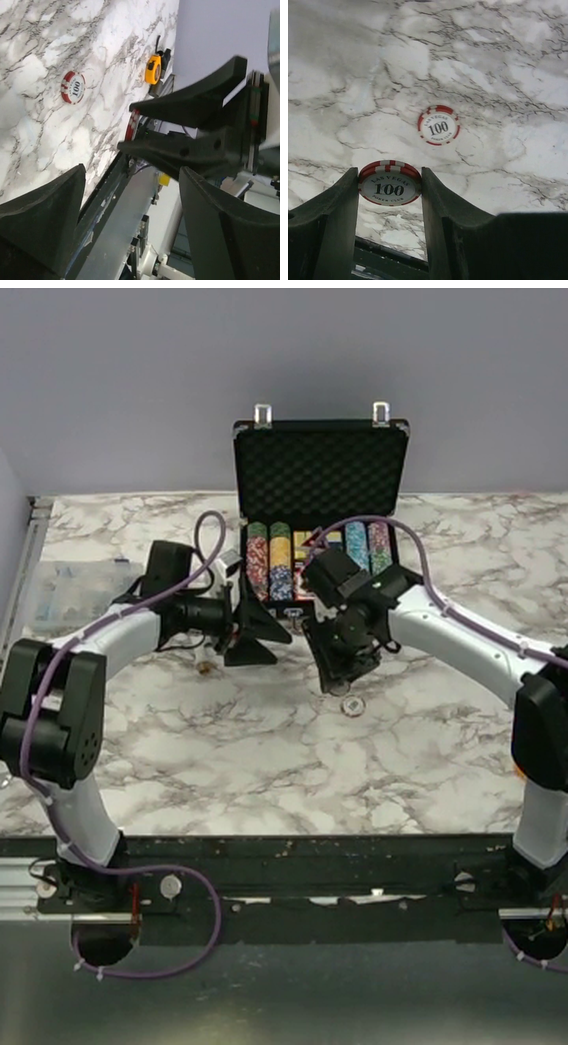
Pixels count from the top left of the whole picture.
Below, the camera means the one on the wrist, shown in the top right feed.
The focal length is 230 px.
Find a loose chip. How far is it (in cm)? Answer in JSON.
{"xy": [438, 125], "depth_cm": 21.9}
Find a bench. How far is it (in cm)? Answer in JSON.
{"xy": [294, 88], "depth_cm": 22.1}
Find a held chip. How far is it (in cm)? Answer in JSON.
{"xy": [389, 185], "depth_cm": 10.8}
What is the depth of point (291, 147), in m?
0.261
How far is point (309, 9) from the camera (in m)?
0.183
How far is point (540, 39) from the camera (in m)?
0.177
